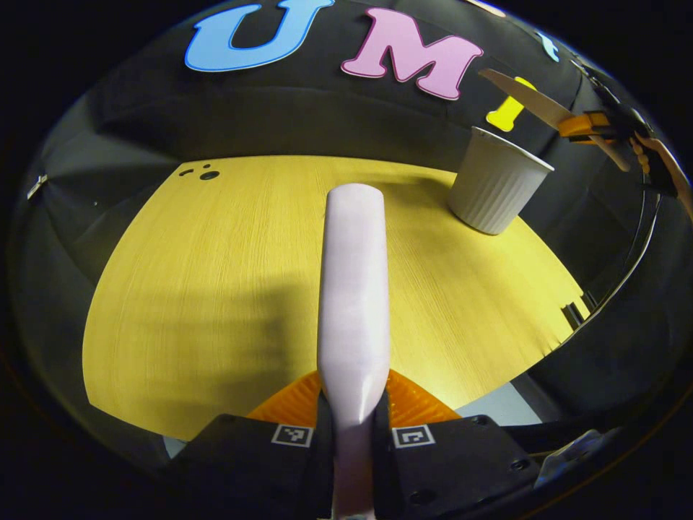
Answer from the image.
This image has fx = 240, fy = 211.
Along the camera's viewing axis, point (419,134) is 60 cm out.
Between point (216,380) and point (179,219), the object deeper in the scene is point (179,219).
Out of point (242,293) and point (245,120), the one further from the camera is point (245,120).
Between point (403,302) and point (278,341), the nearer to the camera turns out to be point (278,341).
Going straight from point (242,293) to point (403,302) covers 22 cm.
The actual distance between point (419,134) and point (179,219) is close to 70 cm.
